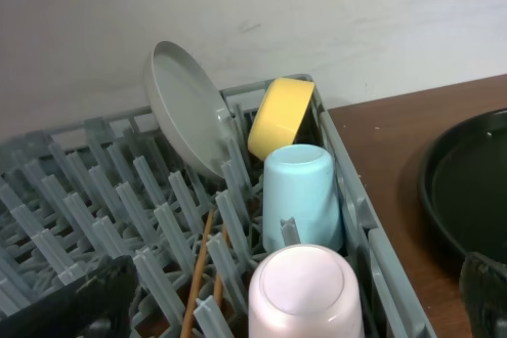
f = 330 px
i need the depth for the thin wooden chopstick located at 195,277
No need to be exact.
around 0.30 m

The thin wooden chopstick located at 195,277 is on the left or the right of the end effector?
left

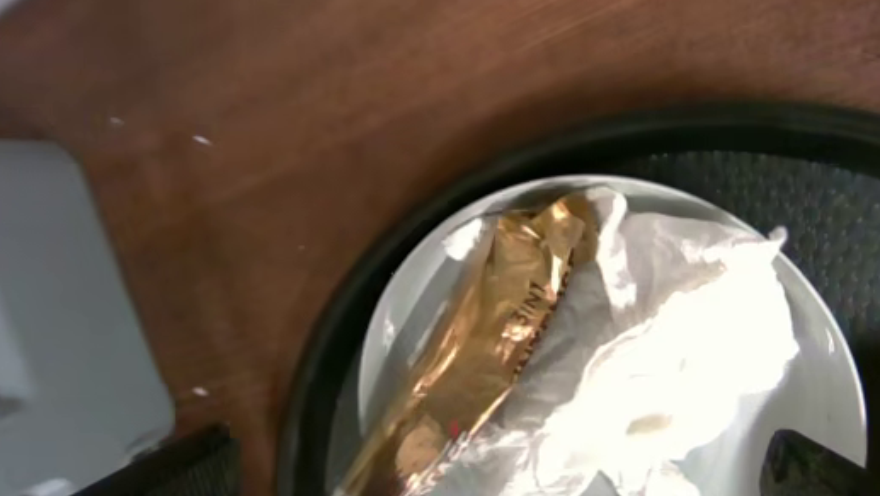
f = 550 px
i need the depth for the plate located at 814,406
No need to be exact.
around 0.19 m

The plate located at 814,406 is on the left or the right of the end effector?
right

